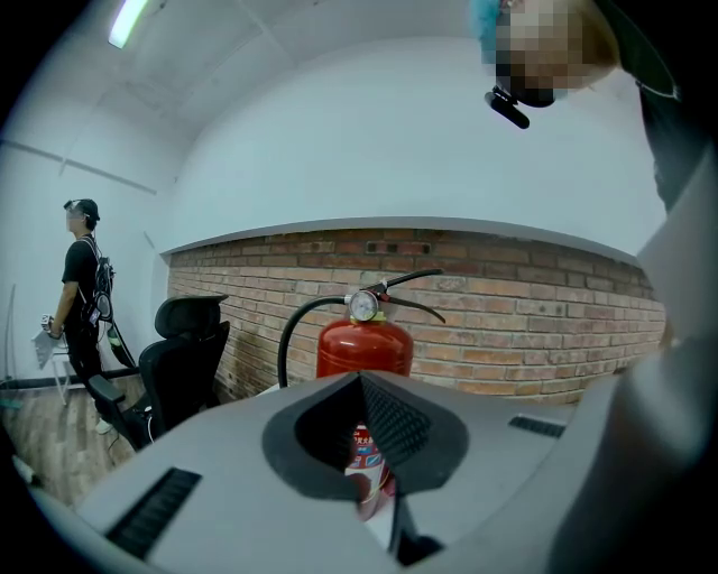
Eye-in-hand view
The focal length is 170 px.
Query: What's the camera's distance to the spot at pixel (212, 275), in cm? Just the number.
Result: 95.4
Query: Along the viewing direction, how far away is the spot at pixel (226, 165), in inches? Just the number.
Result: 30.7
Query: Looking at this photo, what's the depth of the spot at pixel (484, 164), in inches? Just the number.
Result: 14.7
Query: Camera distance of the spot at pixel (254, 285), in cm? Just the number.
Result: 80.3
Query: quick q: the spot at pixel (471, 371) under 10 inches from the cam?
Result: No.
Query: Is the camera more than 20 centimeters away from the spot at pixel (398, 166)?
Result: Yes.
